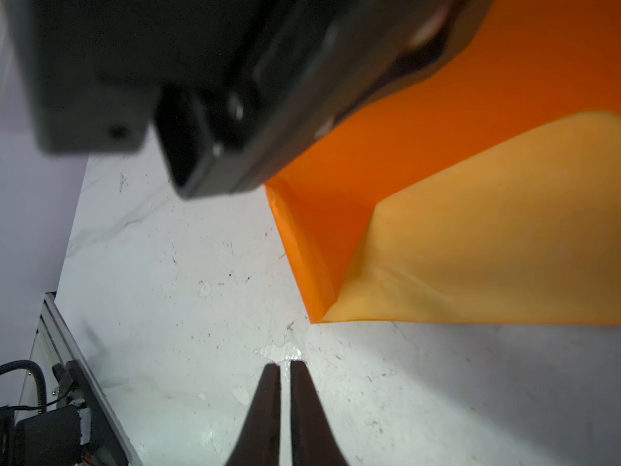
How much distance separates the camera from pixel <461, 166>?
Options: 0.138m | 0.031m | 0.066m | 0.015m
0.138m
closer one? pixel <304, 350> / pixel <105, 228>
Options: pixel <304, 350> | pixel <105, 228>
pixel <304, 350>
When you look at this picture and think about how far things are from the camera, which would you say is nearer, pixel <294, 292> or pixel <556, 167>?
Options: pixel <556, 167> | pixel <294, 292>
pixel <556, 167>
